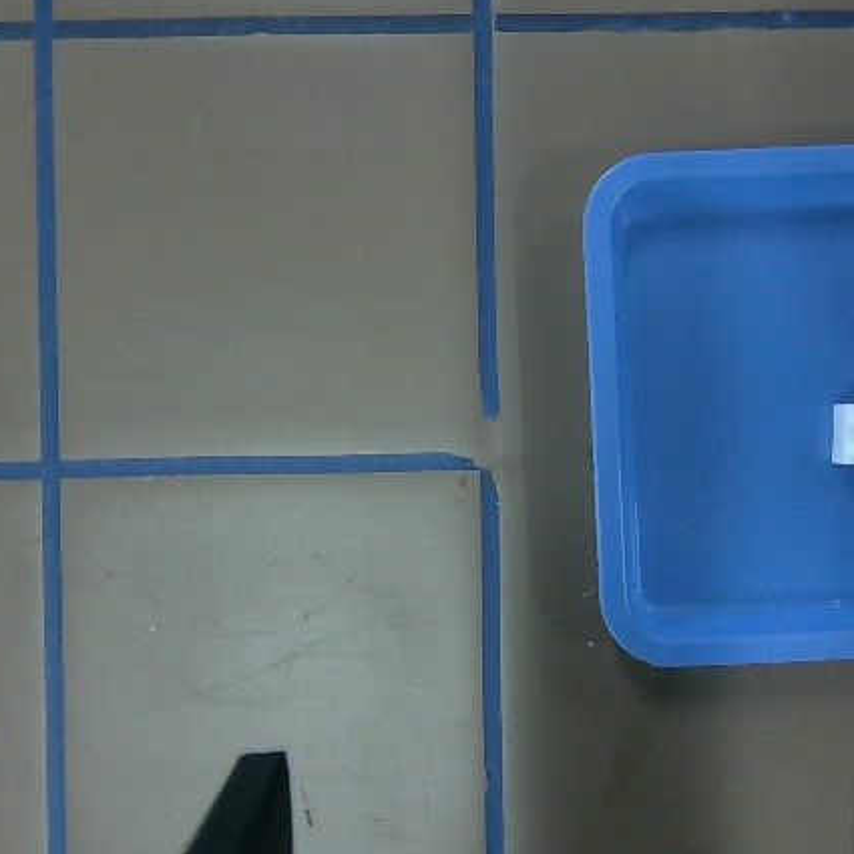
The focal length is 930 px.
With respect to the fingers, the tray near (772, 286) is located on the right.
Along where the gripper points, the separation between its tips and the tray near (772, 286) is 36.5 centimeters.
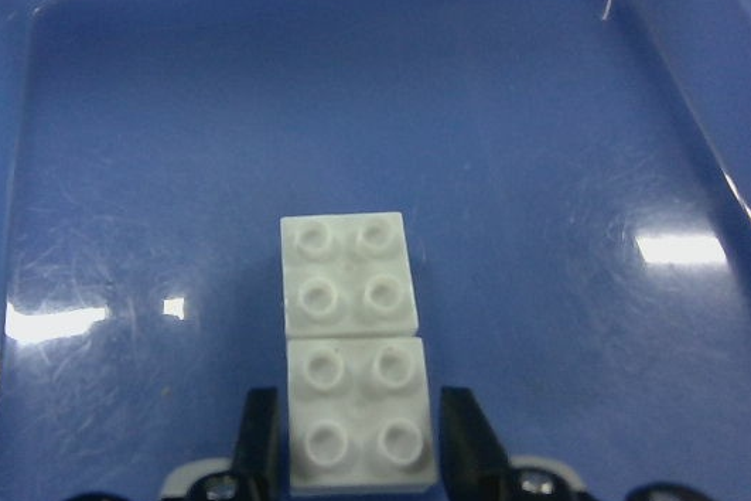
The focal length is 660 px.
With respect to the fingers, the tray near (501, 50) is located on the right.
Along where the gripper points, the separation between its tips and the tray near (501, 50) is 8.4 centimeters.
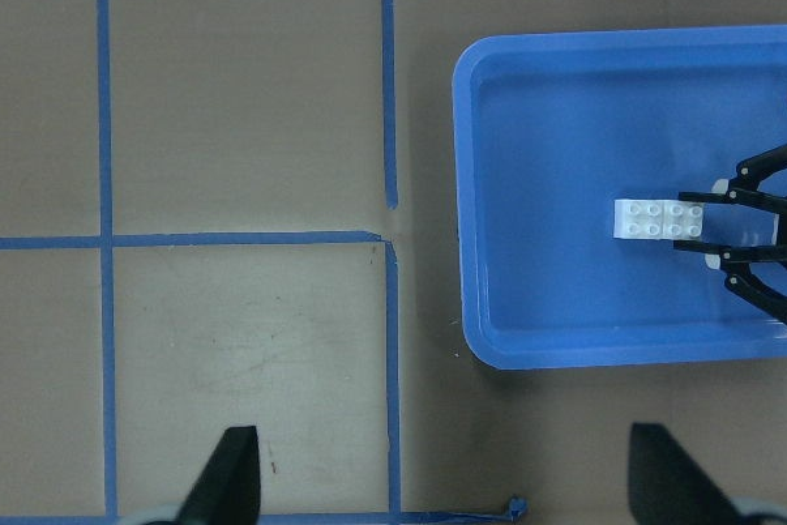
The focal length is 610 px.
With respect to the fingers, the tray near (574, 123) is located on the right.
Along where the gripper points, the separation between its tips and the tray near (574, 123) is 36.5 centimeters.
